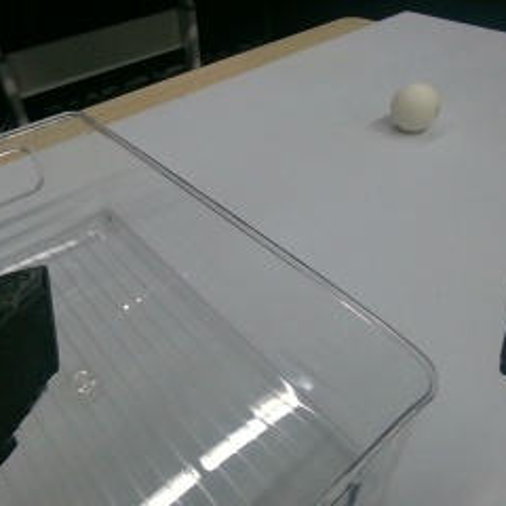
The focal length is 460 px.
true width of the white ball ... 4 cm
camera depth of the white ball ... 38 cm
